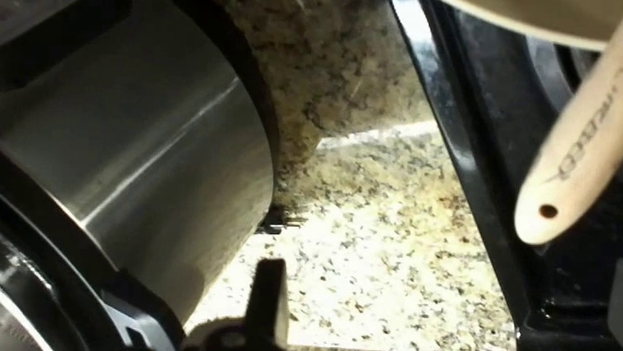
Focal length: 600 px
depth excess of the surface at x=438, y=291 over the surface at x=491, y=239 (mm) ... 140
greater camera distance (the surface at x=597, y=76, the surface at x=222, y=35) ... surface at x=222, y=35
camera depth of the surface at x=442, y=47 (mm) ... 269
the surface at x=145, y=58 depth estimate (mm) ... 319
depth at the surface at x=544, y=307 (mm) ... 340
